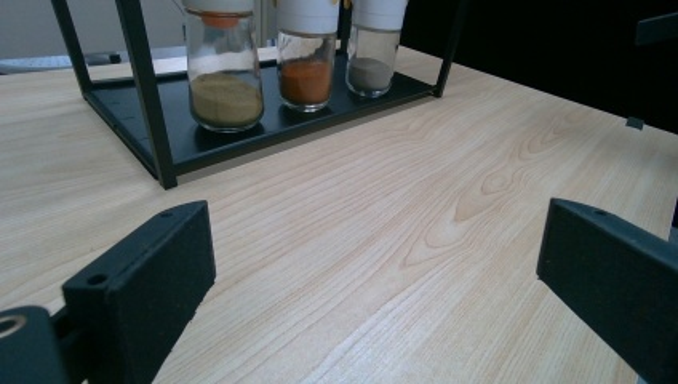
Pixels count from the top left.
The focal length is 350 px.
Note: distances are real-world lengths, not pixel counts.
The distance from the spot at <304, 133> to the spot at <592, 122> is 442 mm.
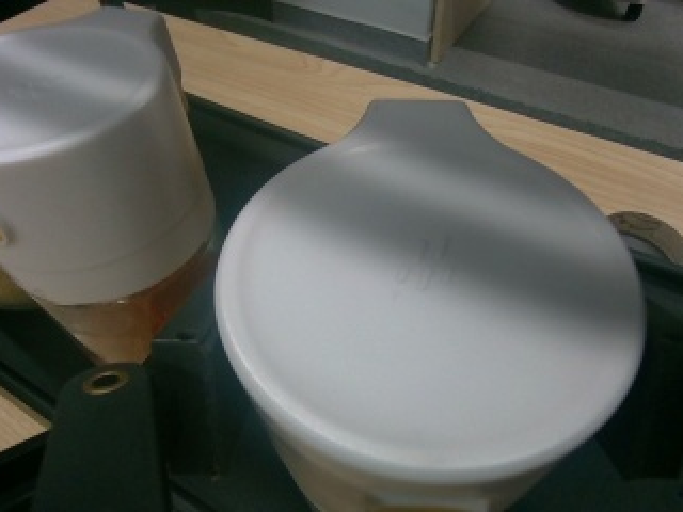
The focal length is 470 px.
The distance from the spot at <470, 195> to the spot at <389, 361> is 36 mm.
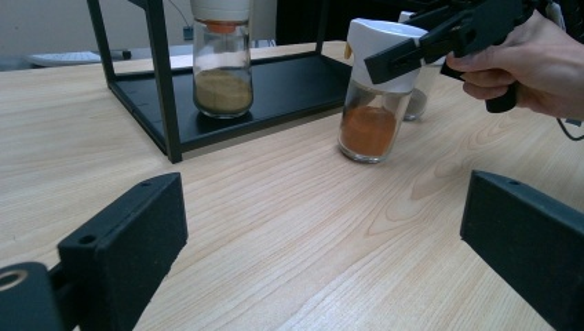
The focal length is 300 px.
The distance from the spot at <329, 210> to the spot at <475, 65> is 176 mm.
